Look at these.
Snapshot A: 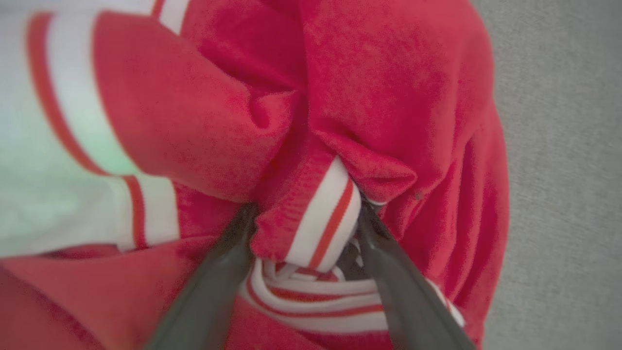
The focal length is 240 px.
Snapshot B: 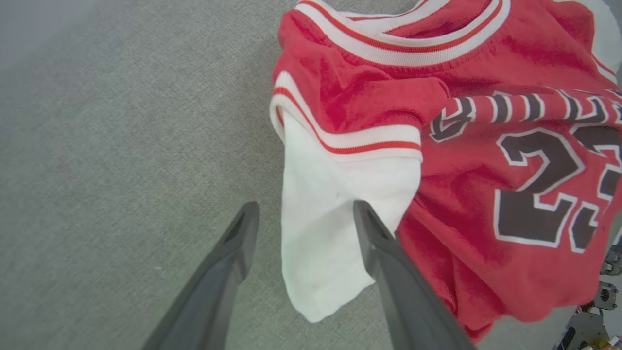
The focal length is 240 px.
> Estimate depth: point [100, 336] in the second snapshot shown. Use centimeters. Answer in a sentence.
The depth of point [100, 336] in the second snapshot shown is 12.9 cm.
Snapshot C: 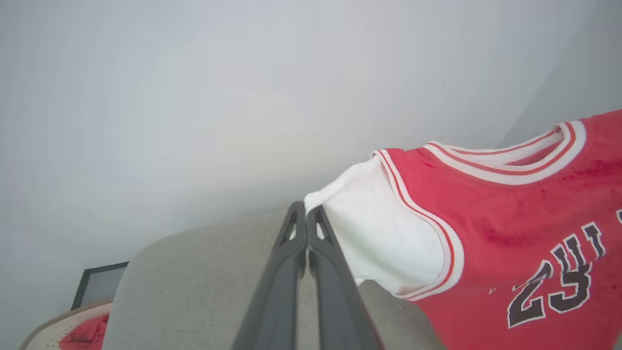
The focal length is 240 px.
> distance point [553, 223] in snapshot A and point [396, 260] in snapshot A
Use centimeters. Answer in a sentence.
The segment joining point [553, 223] in snapshot A and point [396, 260] in snapshot A has a length of 10.9 cm.
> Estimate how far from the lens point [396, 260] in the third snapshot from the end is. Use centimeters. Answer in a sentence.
The distance from the camera to point [396, 260] in the third snapshot from the end is 7.1 cm.
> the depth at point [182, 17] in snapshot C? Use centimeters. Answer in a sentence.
In camera coordinates, point [182, 17] in snapshot C has a depth of 30.4 cm.
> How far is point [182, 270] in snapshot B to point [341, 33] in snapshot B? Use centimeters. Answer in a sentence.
The distance of point [182, 270] in snapshot B from point [341, 33] in snapshot B is about 16.2 cm.
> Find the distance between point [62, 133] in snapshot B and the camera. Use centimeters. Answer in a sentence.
Point [62, 133] in snapshot B lies at roughly 15.1 cm from the camera.
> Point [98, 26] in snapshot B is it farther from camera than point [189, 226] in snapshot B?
Yep
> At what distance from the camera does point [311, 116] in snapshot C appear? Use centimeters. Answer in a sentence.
Measured from the camera, point [311, 116] in snapshot C is 45.9 cm away.
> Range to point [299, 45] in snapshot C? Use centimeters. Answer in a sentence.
As far as I can tell, point [299, 45] in snapshot C is 35.8 cm from the camera.
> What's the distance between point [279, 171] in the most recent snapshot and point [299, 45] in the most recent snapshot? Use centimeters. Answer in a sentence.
Point [299, 45] in the most recent snapshot lies at a distance from point [279, 171] in the most recent snapshot of about 28.4 cm.
